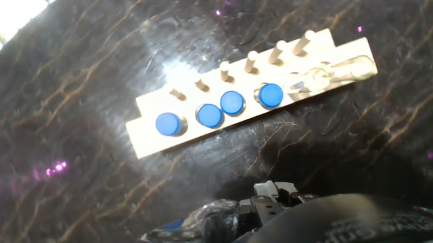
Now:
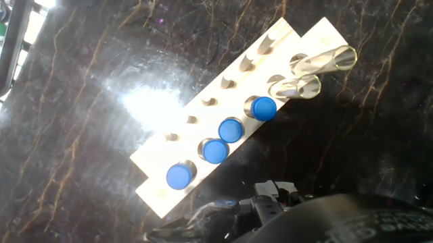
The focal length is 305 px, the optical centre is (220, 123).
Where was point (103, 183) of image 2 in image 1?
[103, 112]
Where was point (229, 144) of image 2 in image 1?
[225, 114]
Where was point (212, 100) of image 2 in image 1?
[231, 78]
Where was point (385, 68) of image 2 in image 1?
[408, 117]
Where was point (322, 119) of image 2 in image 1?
[326, 140]
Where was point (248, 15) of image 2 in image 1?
[298, 15]
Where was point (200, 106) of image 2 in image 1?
[217, 78]
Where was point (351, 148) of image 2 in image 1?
[342, 179]
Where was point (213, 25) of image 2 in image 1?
[262, 11]
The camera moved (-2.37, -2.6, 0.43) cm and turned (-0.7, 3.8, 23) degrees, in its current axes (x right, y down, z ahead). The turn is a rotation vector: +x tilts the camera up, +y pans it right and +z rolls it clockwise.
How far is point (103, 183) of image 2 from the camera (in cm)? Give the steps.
Match in image 1: (103, 112)
Lens distortion: small
Without the rotation = (103, 112) rotated by (0.7, -3.8, -23) degrees = (84, 160)
Parallax in y = 160 - 183 = -23 px
Pixels from centre = 160 - 123 = 37 px
Depth = (focal length × move down - pixels from centre × move ahead) / parallax = (305 × (-2.6) - 37 × 0.43) / (-23) = (-793 - 15.91) / (-23) = -808.91 / (-23) = 35.2 cm
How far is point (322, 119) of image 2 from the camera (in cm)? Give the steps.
Match in image 1: (326, 140)
Lens distortion: small
Without the rotation = (326, 140) rotated by (0.7, -3.8, -23) degrees = (302, 98)
Parallax in y = 98 - 119 = -21 px
Pixels from centre = 98 - 123 = -25 px
Depth = (focal length × move down - pixels from centre × move ahead) / parallax = (305 × (-2.6) - (-25) × 0.43) / (-21) = (-793 - (-10.75)) / (-21) = -782.25 / (-21) = 37.2 cm
